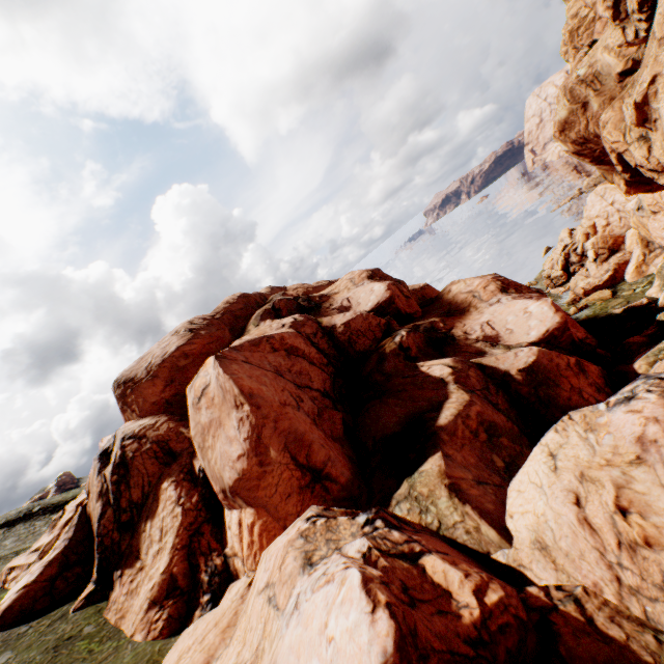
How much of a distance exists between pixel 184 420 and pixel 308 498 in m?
17.0

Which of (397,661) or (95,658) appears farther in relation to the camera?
(95,658)

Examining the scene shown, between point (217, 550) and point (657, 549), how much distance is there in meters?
22.8

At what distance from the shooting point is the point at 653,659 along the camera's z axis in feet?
24.5

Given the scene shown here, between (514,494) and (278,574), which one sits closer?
(278,574)

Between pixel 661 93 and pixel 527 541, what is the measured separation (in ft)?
78.7

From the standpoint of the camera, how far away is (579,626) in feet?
27.2

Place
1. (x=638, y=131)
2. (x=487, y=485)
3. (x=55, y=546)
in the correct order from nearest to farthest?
(x=487, y=485), (x=638, y=131), (x=55, y=546)

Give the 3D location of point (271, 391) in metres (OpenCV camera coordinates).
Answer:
(-3.92, 3.85, 21.45)

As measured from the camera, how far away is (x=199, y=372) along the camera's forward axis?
23625 millimetres

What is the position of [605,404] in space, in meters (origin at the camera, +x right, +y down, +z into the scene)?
(9.43, 2.49, 11.45)

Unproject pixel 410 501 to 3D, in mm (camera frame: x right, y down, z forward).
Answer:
(3513, 7608, 14891)

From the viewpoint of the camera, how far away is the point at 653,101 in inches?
733

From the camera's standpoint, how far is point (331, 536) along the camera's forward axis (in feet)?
37.3

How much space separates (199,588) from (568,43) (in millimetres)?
95526

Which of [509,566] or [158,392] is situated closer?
[509,566]

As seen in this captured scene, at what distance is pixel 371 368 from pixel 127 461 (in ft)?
71.3

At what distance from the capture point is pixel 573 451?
432 inches

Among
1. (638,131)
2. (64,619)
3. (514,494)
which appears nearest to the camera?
(514,494)

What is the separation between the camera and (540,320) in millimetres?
27609

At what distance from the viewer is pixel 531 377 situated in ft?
76.9

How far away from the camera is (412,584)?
8.53 meters

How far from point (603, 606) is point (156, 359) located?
3436cm
